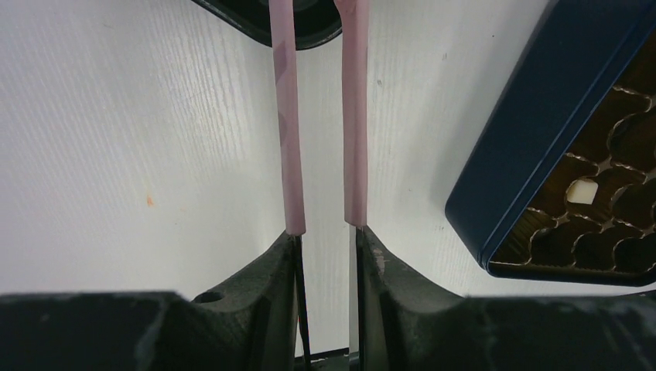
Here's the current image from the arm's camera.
1. What's the distance from my viewpoint to the spot at pixel x=543, y=284?
a) 51.8 centimetres
b) 35.0 centimetres
c) 113.3 centimetres
d) 76.6 centimetres
b
2. What's the distance from my viewpoint to the spot at pixel x=331, y=65?
a) 19.4 centimetres
b) 37.1 centimetres
c) 70.8 centimetres
a
3. What's the distance from my viewpoint to the spot at pixel x=456, y=214?
a) 58.9 centimetres
b) 90.4 centimetres
c) 24.9 centimetres
d) 38.3 centimetres
c
4. What's the distance from my viewpoint to the spot at pixel x=365, y=253?
a) 10.8 centimetres
b) 16.1 centimetres
c) 7.2 centimetres
a
5. What's the distance from my viewpoint to the spot at pixel x=167, y=273?
a) 25.1 centimetres
b) 12.8 centimetres
a
